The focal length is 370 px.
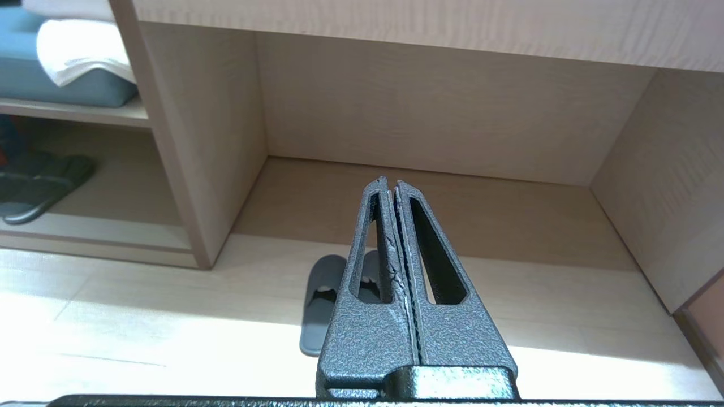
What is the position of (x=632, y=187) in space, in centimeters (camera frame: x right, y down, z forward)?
(78.8, -4.6, 105.8)

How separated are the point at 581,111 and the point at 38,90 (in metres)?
1.331

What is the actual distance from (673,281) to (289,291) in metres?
0.950

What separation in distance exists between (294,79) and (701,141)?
107.1 centimetres

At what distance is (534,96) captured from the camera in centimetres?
108.3

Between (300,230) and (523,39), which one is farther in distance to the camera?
(300,230)

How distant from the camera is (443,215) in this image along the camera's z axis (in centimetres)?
112.3

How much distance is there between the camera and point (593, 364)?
31.27 inches

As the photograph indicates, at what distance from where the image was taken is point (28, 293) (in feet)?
2.788

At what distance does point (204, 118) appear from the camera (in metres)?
0.803

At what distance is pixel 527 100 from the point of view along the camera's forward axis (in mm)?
1093

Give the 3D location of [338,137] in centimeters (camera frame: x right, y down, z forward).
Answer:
(-8.5, -22.4, 123.6)

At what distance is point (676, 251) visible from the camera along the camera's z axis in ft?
2.922

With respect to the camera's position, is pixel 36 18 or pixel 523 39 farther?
pixel 36 18

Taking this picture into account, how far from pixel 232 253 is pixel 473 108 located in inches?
32.44

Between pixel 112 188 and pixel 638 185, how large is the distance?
150.1cm

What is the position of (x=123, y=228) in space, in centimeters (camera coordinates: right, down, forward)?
(-61.2, 6.3, 92.2)

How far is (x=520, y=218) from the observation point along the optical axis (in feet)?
3.719

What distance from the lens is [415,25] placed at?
1.696 ft

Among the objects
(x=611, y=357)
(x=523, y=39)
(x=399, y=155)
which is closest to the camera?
(x=523, y=39)

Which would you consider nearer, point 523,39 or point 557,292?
point 523,39

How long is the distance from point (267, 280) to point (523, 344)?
0.626 metres

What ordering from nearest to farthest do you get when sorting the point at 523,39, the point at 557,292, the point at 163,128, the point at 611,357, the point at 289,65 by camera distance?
the point at 523,39, the point at 163,128, the point at 611,357, the point at 557,292, the point at 289,65
